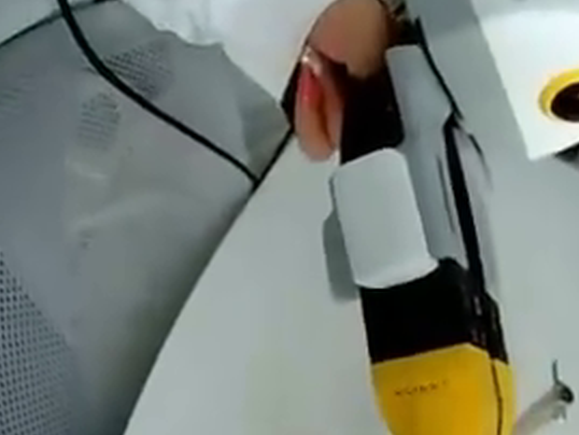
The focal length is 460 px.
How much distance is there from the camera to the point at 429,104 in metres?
0.123

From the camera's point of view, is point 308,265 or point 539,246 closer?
point 308,265

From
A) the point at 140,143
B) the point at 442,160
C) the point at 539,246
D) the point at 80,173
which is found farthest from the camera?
the point at 539,246

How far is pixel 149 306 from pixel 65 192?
3.69 inches

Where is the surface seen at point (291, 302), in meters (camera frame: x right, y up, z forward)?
(0.001, -0.053, 0.285)

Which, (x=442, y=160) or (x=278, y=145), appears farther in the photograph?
(x=278, y=145)

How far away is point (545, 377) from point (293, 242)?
20.3 centimetres

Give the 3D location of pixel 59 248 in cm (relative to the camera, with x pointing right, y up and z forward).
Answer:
(-13.2, -0.8, 23.5)

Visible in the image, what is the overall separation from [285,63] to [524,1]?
90 mm

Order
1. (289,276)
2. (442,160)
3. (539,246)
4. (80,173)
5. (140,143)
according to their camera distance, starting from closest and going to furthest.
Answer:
(442,160) → (80,173) → (140,143) → (289,276) → (539,246)

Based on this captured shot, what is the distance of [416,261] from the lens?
0.096m

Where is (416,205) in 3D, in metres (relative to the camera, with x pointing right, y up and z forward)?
(0.028, 0.003, 0.099)

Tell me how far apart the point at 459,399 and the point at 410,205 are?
4.4cm

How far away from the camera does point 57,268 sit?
0.234 metres

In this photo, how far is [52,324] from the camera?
9.06 inches

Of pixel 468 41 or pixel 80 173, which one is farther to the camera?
pixel 80 173

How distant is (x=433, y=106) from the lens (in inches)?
4.89

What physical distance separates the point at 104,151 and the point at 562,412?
0.950ft

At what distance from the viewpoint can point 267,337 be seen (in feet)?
0.865

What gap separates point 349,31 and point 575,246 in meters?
0.366

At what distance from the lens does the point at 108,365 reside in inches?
10.15

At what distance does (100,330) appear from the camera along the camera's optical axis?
25.8 centimetres

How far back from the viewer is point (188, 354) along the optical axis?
0.249 m
